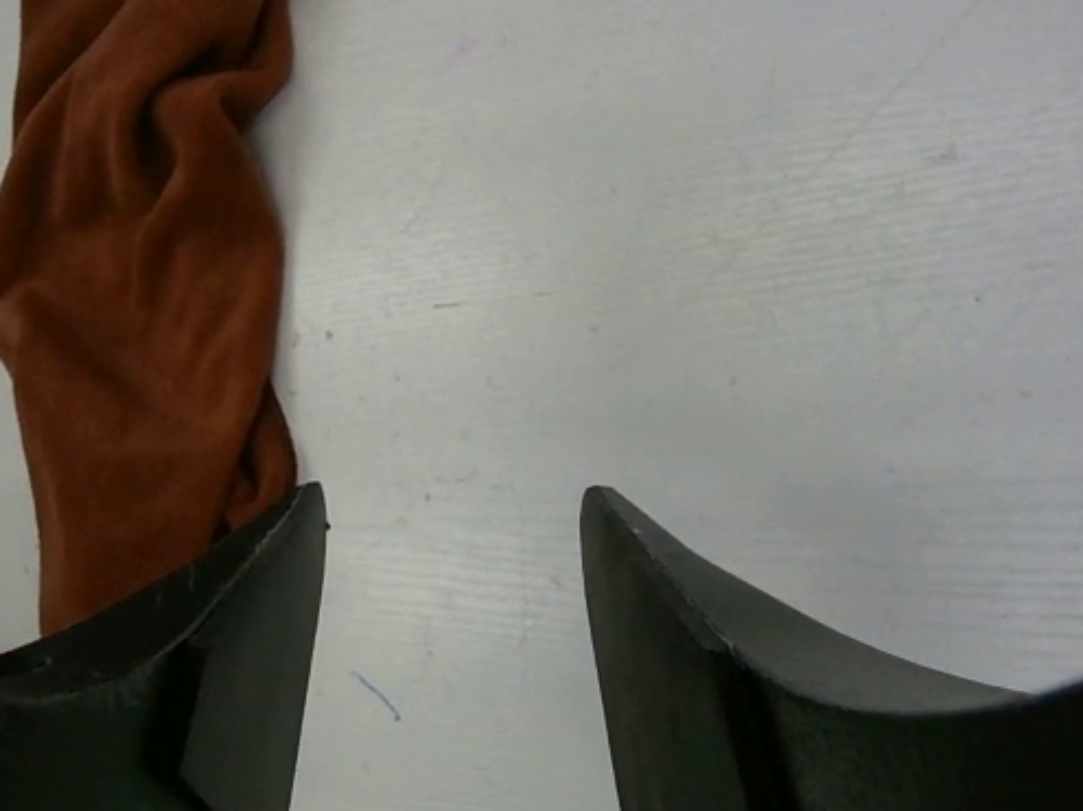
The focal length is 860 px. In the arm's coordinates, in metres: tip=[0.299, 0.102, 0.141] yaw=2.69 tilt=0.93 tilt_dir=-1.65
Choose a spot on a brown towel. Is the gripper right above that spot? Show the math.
Brown towel: at (132, 248)
Going straight down, the gripper lands at: (637, 448)
Error right in the picture ≈ -0.193 m
Error up in the picture ≈ 0.072 m
Picture right, in the arm's axes = (cos(yaw), sin(yaw)) = (cos(2.69), sin(2.69)) = (-0.900, 0.436)
Picture up, in the arm's axes = (-sin(yaw), cos(yaw)) = (-0.436, -0.900)
Move = error right * picture right + error up * picture up = -0.193 * (-0.900, 0.436) + 0.072 * (-0.436, -0.900) = (0.142, -0.149) m
Goal = tip + move = (0.299, 0.102) + (0.142, -0.149) = (0.441, -0.047) m
Length of the move = sqrt(0.142^2 + (-0.149)^2) = 0.206 m
Lined up (within 0.02 m)? 0.206 >= 0.02, so no
